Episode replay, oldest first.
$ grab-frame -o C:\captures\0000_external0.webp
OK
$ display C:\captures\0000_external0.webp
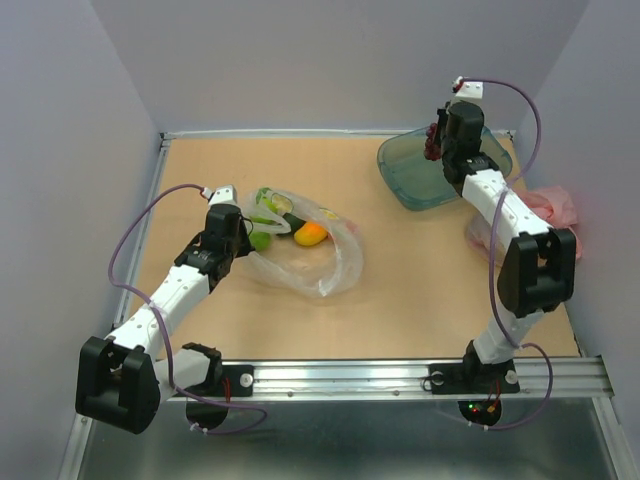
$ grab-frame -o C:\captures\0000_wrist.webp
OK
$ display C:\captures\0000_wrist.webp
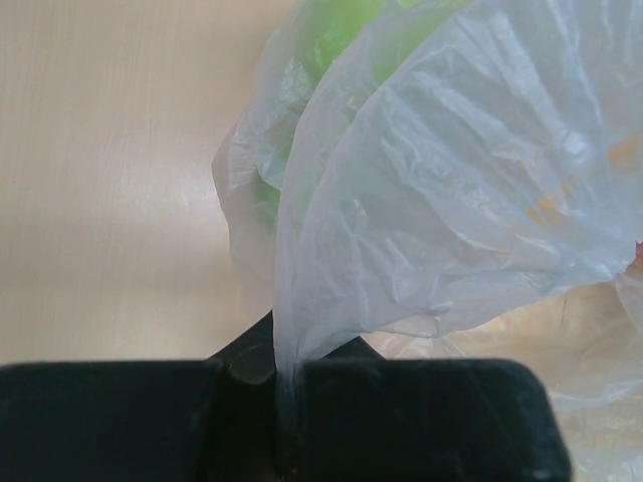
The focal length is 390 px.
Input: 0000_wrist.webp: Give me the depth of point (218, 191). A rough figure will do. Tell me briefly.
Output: 245 mm, roughly.
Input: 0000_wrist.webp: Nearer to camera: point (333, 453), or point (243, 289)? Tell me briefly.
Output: I'd say point (333, 453).
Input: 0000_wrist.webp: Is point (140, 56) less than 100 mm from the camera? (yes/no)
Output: No.
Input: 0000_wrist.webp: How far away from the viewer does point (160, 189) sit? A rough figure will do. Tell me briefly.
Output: That's 240 mm.
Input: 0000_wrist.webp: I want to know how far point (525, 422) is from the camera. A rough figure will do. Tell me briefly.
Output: Estimated at 32 mm.
